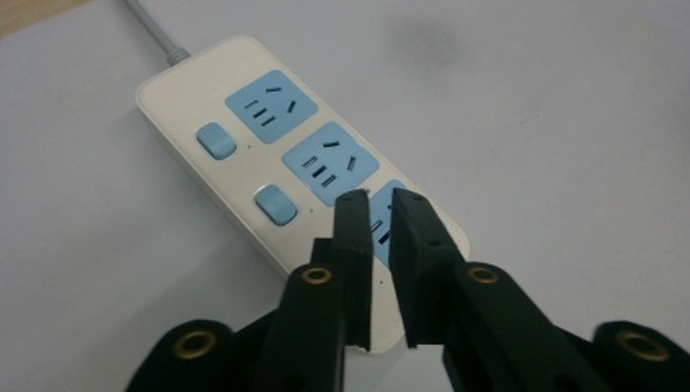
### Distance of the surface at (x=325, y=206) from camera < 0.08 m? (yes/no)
No

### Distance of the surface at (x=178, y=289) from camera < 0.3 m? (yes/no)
Yes

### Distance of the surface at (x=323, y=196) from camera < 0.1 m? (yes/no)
No

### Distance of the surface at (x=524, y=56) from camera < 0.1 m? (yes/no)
No

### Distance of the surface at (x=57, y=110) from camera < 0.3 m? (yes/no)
Yes

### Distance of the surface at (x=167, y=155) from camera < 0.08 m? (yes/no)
No

